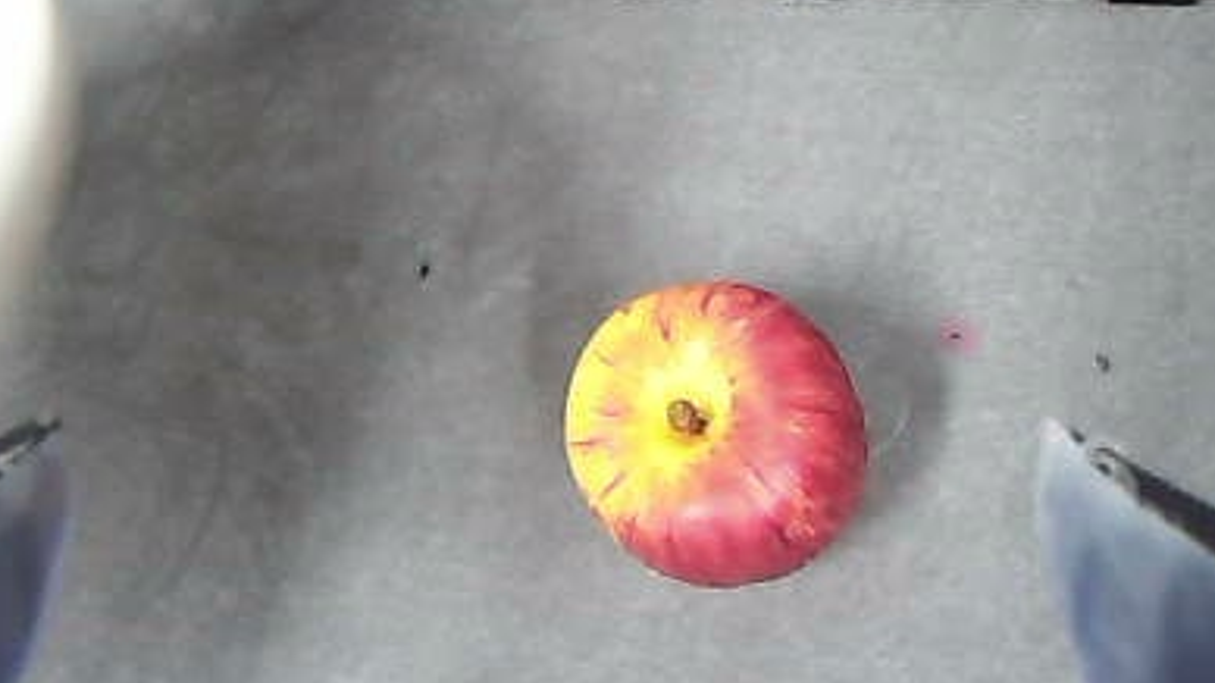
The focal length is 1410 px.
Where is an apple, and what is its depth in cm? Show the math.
Position in the image: (718, 430)
Edges: (715, 283), (715, 584)
Size in pixels = 584 − 283 = 301 px
True size ≈ 6.9 cm
Distance = focal length × true size / size in pixels = 1410 × 6.9 / 301 = 32.3 cm
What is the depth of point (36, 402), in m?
0.448
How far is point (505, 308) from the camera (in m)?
0.420
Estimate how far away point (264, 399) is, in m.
0.427
